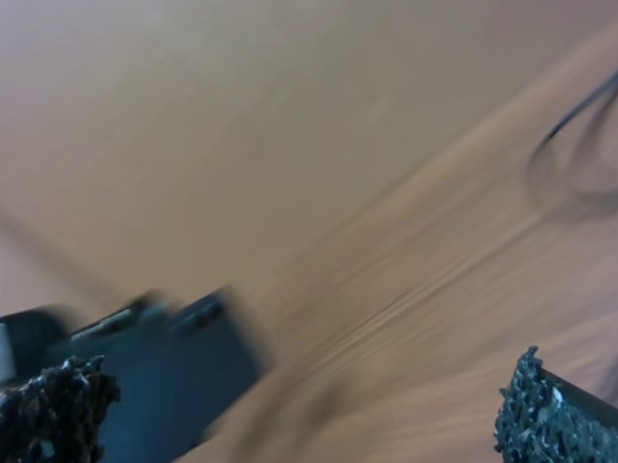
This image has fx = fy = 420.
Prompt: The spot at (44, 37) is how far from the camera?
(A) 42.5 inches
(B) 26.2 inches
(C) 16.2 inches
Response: B

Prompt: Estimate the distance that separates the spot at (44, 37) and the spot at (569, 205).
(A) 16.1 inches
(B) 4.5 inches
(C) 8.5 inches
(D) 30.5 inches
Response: D

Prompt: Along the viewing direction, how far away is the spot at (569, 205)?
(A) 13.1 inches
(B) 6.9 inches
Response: A

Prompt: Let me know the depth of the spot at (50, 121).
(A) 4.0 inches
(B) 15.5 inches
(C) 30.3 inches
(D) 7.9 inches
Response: C

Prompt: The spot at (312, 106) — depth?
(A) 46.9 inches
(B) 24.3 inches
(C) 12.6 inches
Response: B

